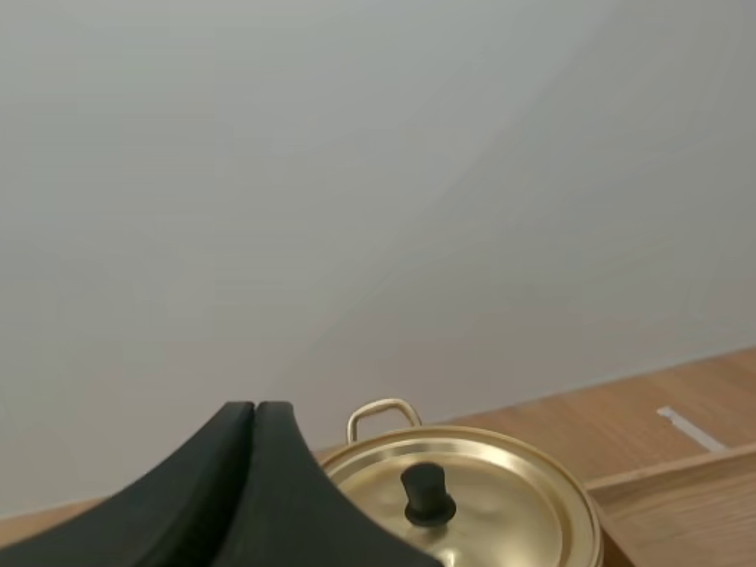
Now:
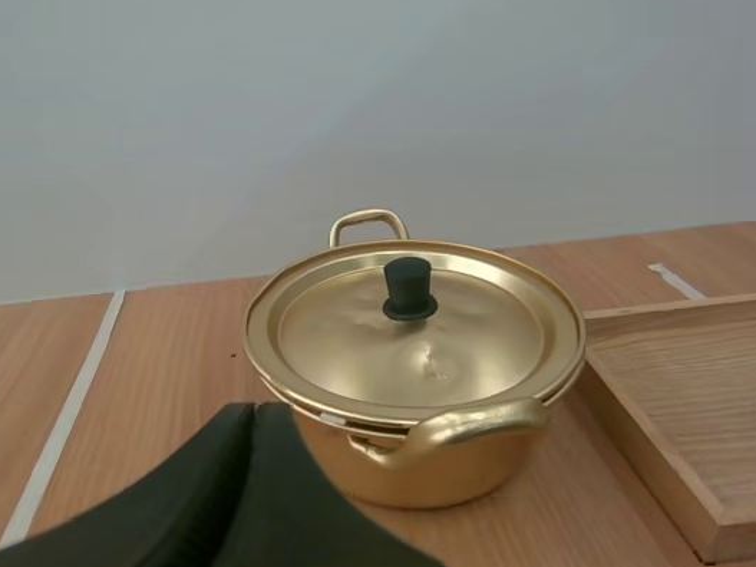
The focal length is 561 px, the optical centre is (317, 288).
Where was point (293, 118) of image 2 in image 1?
[302, 313]
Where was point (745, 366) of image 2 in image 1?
out of view
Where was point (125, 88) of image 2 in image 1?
[150, 305]
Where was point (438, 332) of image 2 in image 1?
[460, 537]
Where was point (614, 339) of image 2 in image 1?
[635, 503]
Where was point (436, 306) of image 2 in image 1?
[455, 507]
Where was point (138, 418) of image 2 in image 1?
out of view
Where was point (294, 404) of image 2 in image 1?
out of view
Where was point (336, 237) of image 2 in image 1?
[353, 431]
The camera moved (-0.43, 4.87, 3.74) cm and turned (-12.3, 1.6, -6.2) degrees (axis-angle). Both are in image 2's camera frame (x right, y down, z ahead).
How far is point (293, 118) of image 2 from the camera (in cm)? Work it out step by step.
Same point in image 1: (302, 313)
Lens distortion: small
With the camera's turn undone = (302, 313) rotated by (12.3, -1.6, 6.2) degrees = (290, 189)
Parallax in y = 189 - 118 = 71 px
Pixels from centre = 189 - 288 = -99 px
Depth = (focal length · move down - pixels from centre · move ahead) / parallax = (561 · 4.87 - (-99) · 3.74) / 71 = (2732.07 - (-370.26)) / 71 = 3102.33 / 71 = 43.7 cm
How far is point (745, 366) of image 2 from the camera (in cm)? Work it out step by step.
Same point in image 1: out of view, so can't triangulate
Depth by eye ≈ 32.3 cm
